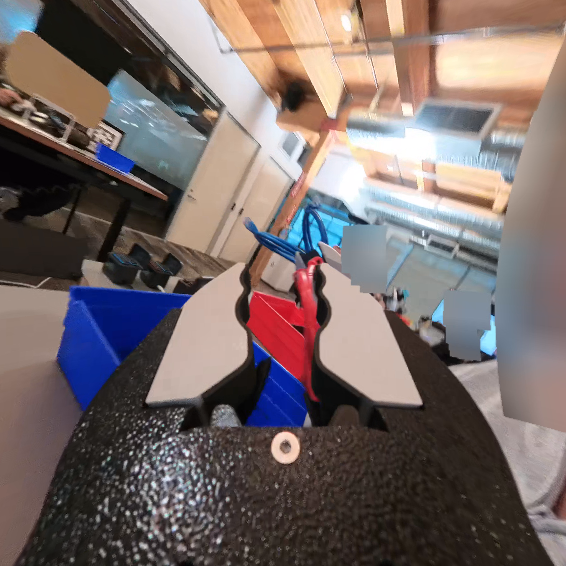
What's the z-distance of the point at (36, 55) from the camera? In metres, please. -> about 1.03 m
Depth check: which is nearer the camera, the point at (133, 348) or the point at (355, 217)? -> the point at (133, 348)
Let me know the depth of the point at (346, 99). In metres, please. -> about 3.67 m
Find which of the point at (243, 79) and the point at (89, 159) lies farther from the camera. -> the point at (243, 79)
Quick one: depth of the point at (482, 207)? In metres, please. -> about 4.46 m
